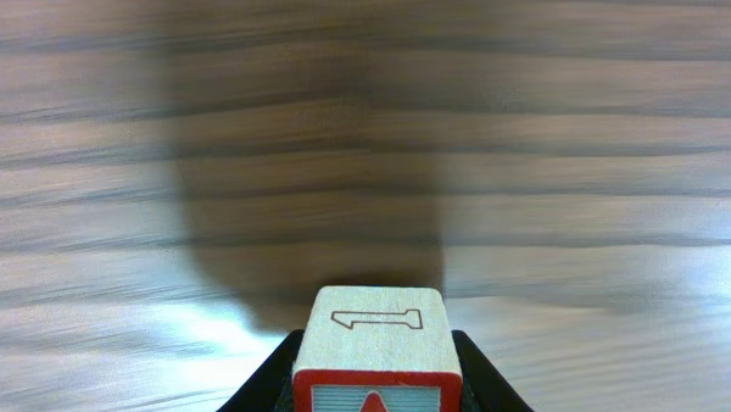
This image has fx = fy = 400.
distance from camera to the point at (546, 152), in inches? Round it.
4
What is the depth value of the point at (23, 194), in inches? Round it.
3
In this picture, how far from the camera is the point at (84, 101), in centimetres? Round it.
8
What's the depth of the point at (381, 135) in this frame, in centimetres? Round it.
9
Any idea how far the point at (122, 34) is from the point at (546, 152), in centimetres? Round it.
9
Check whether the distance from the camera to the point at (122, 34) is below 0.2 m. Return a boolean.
True
